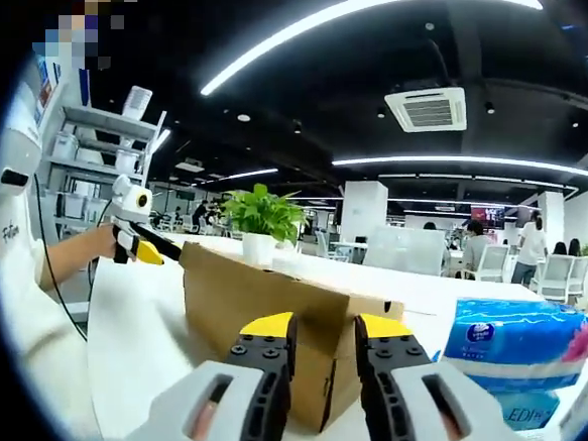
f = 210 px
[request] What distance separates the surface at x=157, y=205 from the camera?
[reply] Approximately 5.14 m
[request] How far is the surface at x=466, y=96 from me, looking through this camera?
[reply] Approximately 1.62 m
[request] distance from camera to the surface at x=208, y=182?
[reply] Approximately 5.57 m
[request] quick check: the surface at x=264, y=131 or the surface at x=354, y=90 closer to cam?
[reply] The surface at x=354, y=90
